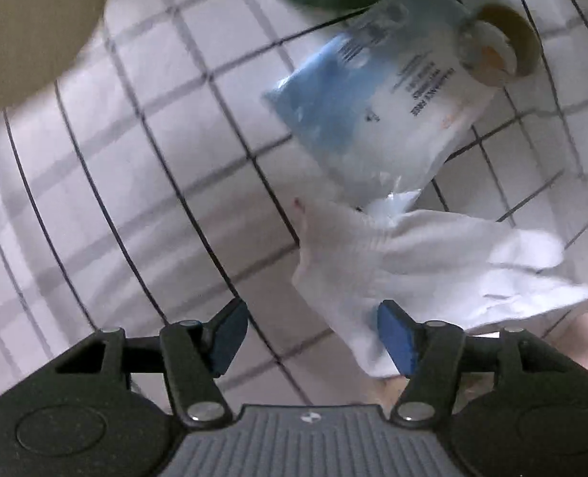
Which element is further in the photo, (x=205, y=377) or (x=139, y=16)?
(x=139, y=16)

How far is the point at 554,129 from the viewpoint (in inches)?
7.12

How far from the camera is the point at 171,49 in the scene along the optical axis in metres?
0.168

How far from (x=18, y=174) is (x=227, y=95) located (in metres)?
0.140

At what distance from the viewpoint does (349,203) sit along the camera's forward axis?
187 millimetres

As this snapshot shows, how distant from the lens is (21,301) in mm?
177

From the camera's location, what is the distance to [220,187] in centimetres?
18.0

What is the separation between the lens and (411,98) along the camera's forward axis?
0.599 ft

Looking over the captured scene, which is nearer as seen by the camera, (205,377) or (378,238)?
(205,377)

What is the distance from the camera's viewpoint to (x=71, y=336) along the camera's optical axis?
18.3 cm

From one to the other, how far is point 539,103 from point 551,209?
73mm

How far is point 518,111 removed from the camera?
0.618ft

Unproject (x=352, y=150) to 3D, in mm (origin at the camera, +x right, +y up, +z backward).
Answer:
(31, 47, -184)

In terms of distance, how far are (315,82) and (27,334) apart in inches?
9.36

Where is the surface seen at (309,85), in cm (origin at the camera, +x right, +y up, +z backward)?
(0.7, 8.1, -17.6)

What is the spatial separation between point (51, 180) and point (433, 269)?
22.6 cm

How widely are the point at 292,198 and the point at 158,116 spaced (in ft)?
0.279

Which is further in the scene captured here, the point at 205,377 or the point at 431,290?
the point at 431,290

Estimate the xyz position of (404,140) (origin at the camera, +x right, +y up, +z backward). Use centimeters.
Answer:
(6.1, 5.4, -18.5)

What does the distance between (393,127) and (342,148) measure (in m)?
0.032

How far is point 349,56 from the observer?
17.6 centimetres
